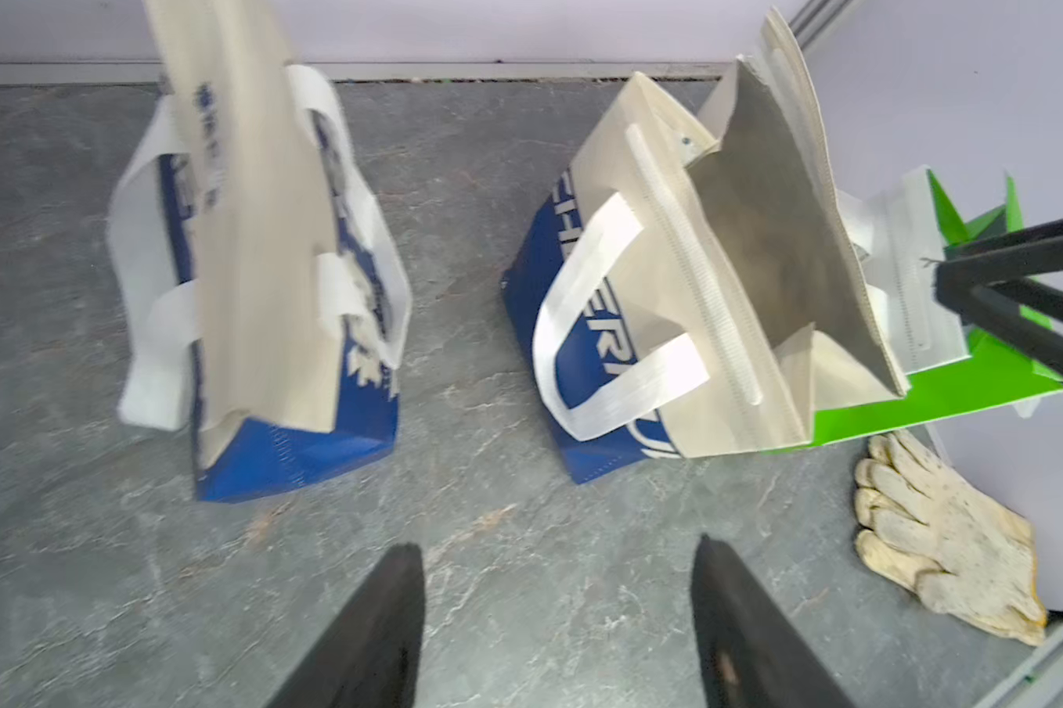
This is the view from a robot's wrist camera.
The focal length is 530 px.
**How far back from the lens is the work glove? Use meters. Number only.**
0.544

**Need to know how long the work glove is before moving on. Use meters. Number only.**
0.243

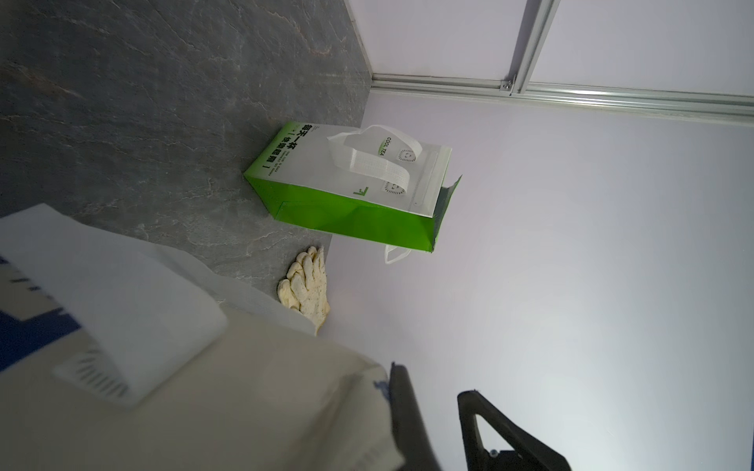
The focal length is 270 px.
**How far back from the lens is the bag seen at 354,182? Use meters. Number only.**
0.332

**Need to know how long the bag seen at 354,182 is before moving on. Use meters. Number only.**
0.278

